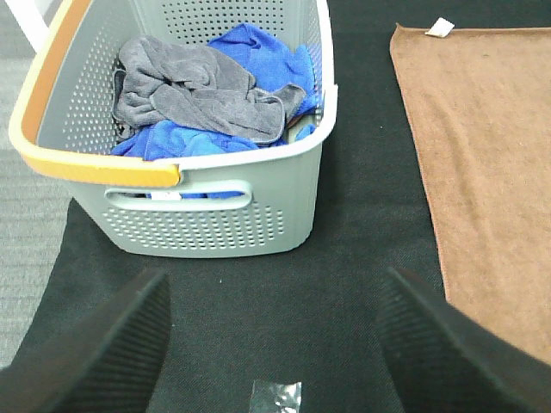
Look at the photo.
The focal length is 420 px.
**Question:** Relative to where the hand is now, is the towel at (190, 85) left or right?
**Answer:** left

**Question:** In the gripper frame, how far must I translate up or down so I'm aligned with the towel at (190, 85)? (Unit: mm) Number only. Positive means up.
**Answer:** 4

